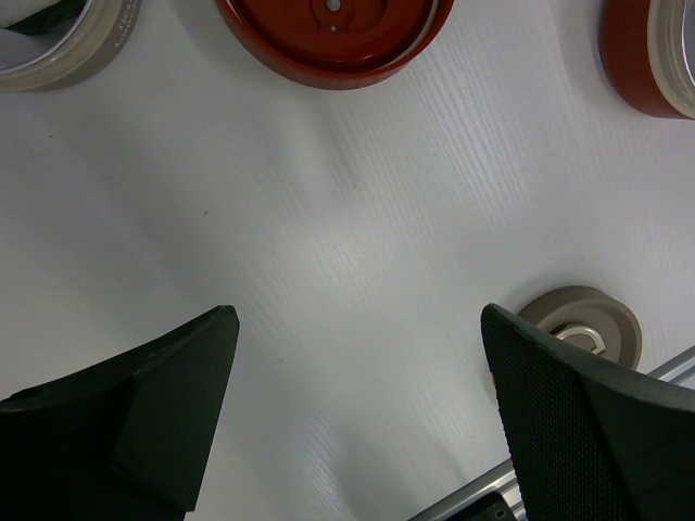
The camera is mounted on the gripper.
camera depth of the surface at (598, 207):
29 centimeters
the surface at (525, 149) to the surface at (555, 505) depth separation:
17 centimeters
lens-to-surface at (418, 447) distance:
33 centimeters
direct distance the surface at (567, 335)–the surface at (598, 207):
9 centimeters
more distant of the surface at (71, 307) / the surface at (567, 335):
the surface at (567, 335)
